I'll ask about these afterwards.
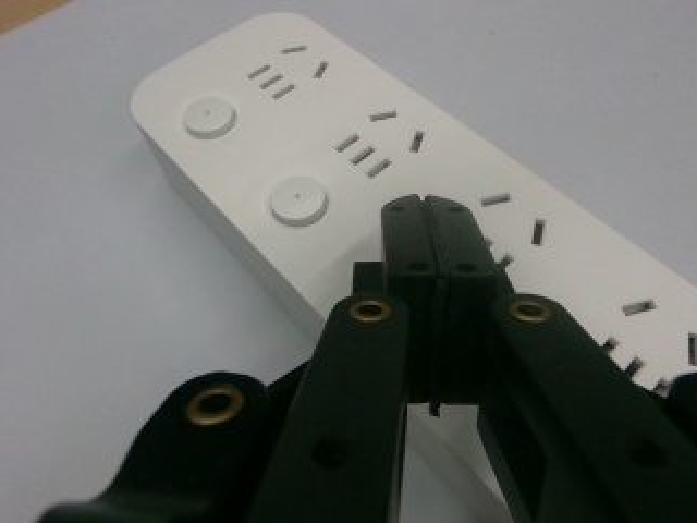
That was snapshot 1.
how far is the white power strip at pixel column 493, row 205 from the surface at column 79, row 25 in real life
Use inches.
8.5
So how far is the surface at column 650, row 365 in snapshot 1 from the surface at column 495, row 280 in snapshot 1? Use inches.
1.9
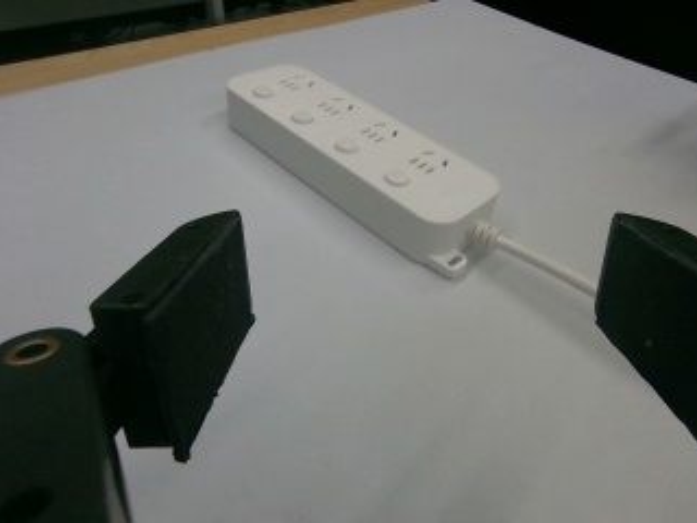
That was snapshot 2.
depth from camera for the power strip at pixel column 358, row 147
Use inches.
11.5
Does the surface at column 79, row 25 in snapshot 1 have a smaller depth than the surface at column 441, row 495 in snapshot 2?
Nope
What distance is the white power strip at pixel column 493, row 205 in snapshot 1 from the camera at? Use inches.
4.7
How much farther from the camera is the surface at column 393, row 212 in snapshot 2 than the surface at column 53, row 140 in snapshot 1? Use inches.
2.7
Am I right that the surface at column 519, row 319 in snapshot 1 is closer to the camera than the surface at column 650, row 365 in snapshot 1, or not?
Yep
